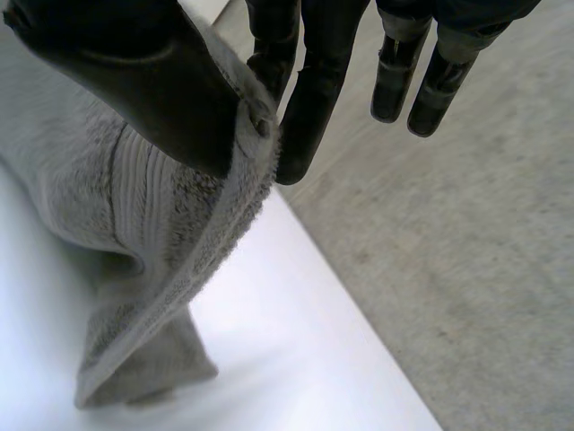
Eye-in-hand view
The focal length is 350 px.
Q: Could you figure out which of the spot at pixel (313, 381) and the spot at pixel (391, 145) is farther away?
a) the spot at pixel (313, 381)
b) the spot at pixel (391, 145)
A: b
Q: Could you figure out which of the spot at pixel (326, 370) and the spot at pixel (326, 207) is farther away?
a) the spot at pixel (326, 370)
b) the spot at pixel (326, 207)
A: b
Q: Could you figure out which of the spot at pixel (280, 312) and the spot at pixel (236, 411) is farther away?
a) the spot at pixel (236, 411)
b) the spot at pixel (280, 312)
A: b
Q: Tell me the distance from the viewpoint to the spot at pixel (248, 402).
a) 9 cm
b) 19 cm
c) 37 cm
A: c
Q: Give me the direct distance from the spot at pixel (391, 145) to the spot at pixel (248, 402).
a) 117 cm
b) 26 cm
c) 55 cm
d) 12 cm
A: c
